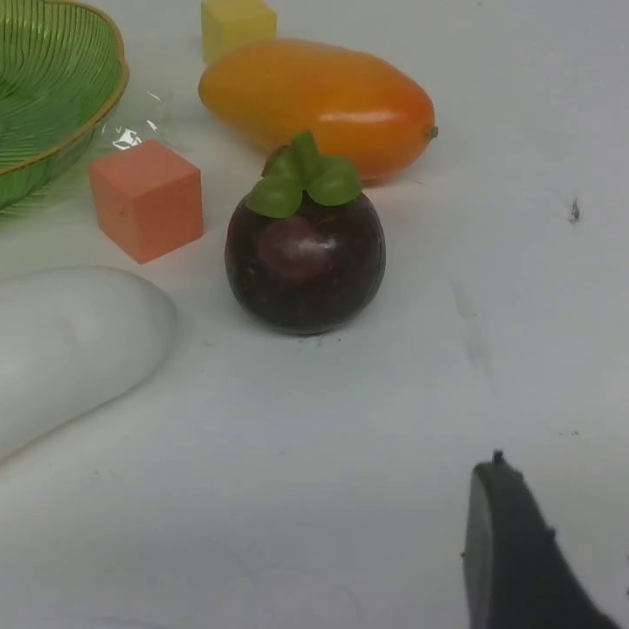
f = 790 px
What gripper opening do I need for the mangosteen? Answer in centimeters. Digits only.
6.3

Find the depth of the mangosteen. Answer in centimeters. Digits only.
28.6

